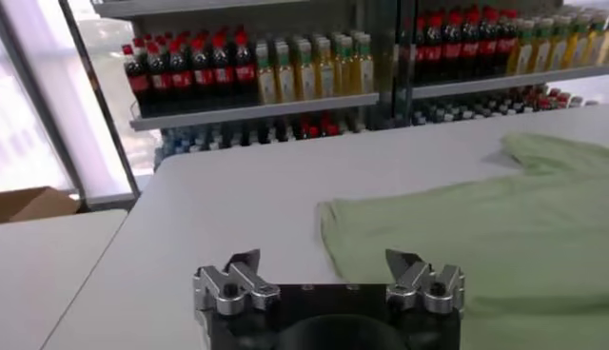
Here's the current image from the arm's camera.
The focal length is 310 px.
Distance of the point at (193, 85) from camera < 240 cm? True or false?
true
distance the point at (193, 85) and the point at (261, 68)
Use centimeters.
That's roughly 23.9 cm.
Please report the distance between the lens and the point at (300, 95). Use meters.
It's about 1.143 m away.
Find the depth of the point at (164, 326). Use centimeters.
It's about 29.7 cm away.
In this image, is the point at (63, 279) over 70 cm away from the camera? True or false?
false
